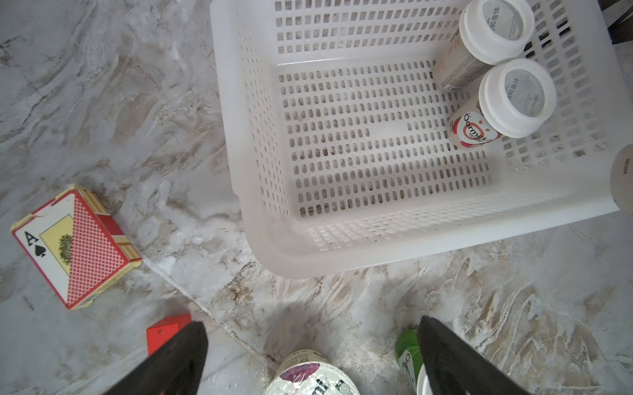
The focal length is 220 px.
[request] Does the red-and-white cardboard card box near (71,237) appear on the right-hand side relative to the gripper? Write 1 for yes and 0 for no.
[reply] 0
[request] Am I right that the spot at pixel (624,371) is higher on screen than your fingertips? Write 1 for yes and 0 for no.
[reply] 0.
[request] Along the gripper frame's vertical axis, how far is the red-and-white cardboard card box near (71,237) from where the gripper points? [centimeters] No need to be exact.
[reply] Move 3 cm down.
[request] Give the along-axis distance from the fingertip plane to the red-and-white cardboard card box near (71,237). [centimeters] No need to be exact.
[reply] 11 cm in the pointing direction.
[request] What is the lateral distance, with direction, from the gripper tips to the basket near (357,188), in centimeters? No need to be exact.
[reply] 5 cm to the right, more or less.
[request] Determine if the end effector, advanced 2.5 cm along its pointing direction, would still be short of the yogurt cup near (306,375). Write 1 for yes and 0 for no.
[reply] 1
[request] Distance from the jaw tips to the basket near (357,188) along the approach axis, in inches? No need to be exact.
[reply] Close to 7 in.
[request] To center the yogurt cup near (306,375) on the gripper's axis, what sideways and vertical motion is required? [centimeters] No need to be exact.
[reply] It's 1 cm to the left and 11 cm down.
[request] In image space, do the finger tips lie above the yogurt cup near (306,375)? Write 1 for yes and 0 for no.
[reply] 1.
